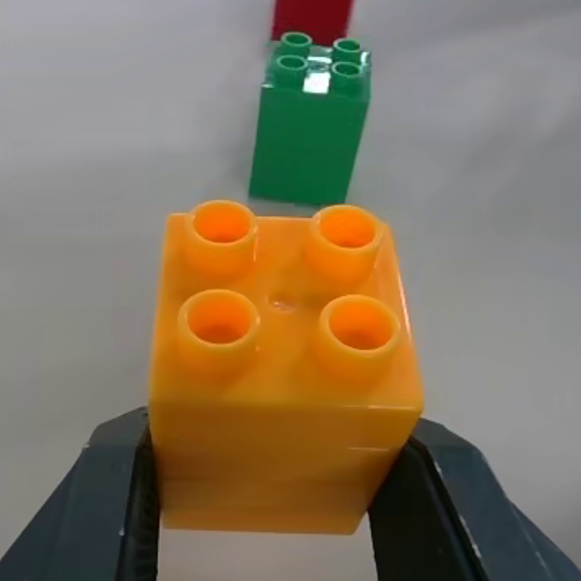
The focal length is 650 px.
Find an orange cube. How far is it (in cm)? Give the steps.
Position in the image: (287, 394)
Edge pixels: (152, 363), (419, 371)
Apparent size = sqrt((419 - 152)^2 + (371 - 363)^2) = 267 px
Actual size: about 3.2 cm
Depth = focal length * actual size / apparent size = 650 * 3.2 / 267 = 7.8 cm
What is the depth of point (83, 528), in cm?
6.8
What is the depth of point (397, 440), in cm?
7.9
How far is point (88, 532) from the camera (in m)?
0.07
